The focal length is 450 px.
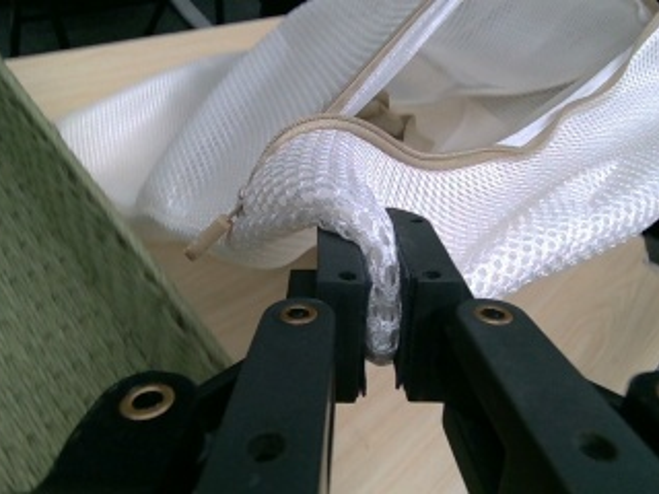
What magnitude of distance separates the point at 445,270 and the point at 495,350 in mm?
24

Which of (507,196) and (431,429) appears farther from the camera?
(431,429)

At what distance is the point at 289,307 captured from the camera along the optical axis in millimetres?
77

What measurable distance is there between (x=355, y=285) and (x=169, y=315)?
0.152 metres

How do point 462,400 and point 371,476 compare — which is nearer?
point 462,400

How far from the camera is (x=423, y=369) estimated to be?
87mm

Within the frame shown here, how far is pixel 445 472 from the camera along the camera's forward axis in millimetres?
300

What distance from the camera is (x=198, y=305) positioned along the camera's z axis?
0.327 m

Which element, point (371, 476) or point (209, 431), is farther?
point (371, 476)

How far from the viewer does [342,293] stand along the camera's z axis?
0.084 metres

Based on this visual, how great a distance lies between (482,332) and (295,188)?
6.5 centimetres

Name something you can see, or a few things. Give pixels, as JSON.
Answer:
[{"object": "mesh bag", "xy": [377, 280]}]

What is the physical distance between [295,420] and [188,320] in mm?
151

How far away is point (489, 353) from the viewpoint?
0.064m

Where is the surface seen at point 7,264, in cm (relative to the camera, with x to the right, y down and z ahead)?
(-22.0, 1.2, 30.9)

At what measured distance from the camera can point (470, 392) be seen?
7.2 cm

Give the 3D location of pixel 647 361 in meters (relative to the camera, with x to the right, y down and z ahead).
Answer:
(0.295, 0.106, 0.405)

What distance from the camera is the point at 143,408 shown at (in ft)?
0.204
